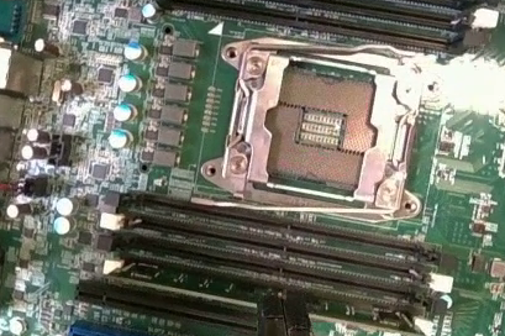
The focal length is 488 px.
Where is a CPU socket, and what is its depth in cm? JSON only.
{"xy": [320, 131], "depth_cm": 22.5}
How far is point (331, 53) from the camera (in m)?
0.223
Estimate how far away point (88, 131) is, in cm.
23.4
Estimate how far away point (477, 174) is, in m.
0.220
